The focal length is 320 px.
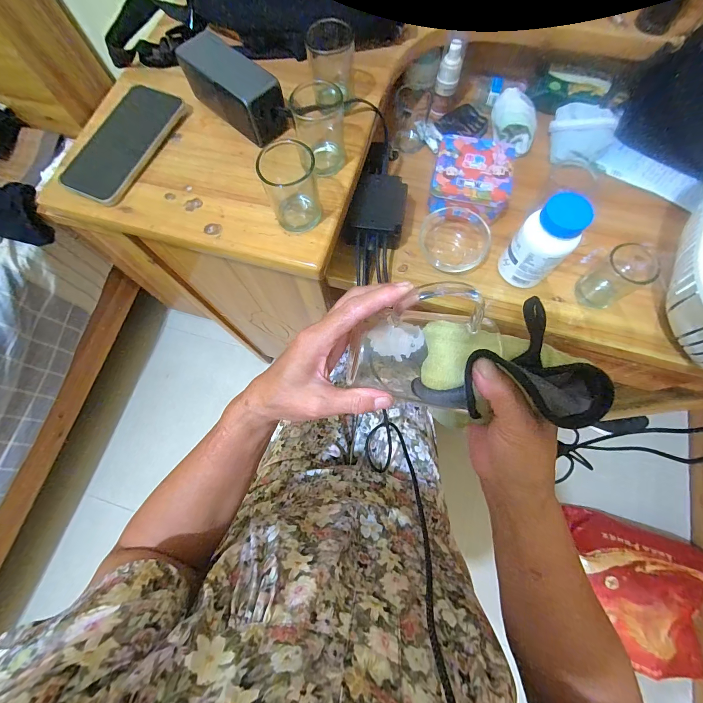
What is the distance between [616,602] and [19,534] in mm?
1559

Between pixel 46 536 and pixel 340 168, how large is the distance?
129.0 cm

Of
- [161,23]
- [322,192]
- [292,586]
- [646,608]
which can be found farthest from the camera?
[646,608]

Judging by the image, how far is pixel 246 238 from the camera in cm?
33.3

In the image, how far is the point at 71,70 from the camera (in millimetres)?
740

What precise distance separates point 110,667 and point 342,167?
448mm

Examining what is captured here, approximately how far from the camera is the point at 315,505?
0.362m

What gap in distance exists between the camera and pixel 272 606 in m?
0.226

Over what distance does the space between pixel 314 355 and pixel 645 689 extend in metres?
1.433

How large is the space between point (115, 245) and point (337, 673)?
3.468ft

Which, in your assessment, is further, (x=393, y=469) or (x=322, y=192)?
(x=393, y=469)

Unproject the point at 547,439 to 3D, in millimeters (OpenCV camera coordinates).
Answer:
(143, 64, 230)

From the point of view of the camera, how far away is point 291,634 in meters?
0.208

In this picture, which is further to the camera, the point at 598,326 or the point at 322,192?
the point at 598,326

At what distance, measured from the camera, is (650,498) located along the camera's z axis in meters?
0.983

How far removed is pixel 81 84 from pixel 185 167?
74.2 centimetres

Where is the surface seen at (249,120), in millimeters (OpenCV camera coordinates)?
(-111, -252, 343)

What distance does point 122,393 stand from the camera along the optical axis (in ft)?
3.523

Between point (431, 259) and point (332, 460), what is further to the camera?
point (332, 460)

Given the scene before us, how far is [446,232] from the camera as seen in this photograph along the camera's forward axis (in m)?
0.433

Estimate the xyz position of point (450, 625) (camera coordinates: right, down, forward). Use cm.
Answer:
(8.3, 22.7, 26.2)

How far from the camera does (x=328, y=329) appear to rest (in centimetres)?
23.7

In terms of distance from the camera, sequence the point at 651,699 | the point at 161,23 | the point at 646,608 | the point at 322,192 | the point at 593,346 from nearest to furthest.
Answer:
the point at 322,192 < the point at 593,346 < the point at 161,23 < the point at 646,608 < the point at 651,699
